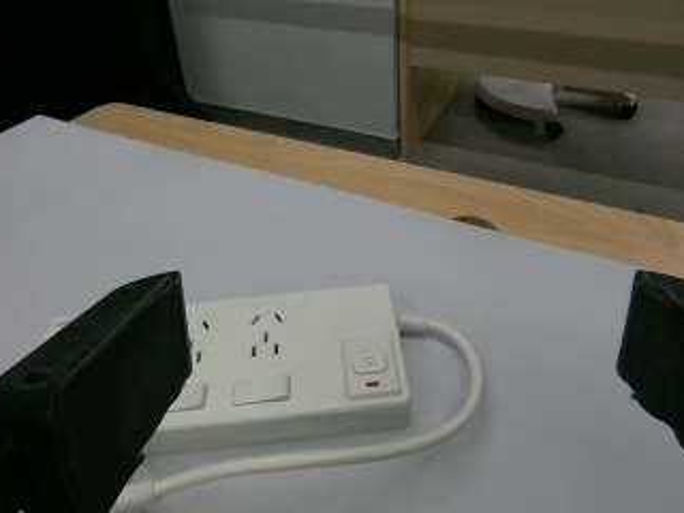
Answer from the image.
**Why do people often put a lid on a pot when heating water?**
A lid traps heat so the water boils sooner.

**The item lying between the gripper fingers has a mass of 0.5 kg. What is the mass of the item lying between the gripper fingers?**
Its mass is 0.5 kg.

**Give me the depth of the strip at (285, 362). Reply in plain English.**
From where the picture was taken, the strip at (285, 362) is about 25.6 cm away.

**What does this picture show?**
A white power strip with its cable curving around it lies on a pale-covered wooden table, between two dark gripper fingers.

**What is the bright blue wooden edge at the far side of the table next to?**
The wooden edge is light brown, not blue.

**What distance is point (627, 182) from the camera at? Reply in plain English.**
Point (627, 182) sits 142.5 cm from the camera.

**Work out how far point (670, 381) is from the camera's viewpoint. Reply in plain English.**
In this image, the depth of point (670, 381) is roughly 7.8 cm.

